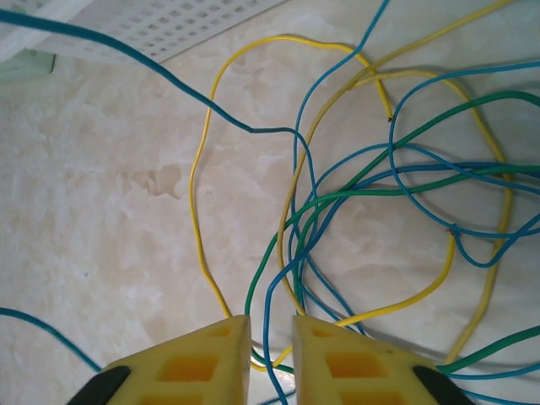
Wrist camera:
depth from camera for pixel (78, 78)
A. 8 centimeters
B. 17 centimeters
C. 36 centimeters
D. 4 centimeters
C. 36 centimeters
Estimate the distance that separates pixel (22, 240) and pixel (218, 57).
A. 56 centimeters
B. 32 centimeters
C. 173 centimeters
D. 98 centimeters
B. 32 centimeters
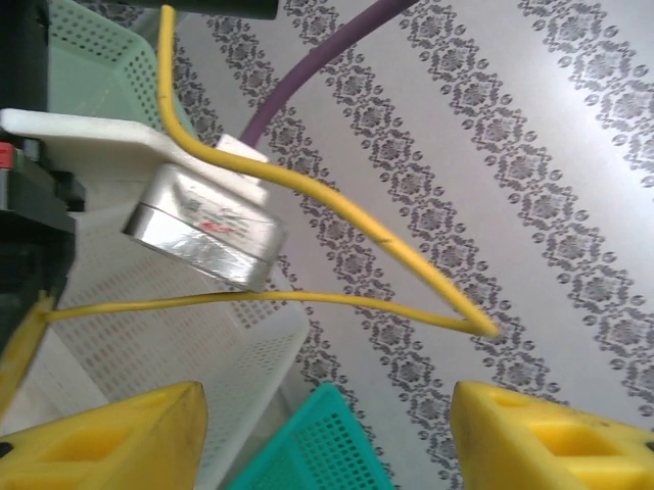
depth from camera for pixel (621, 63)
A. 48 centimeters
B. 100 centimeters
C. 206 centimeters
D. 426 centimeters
A. 48 centimeters
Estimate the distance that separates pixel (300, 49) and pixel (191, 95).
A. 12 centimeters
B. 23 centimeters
B. 23 centimeters
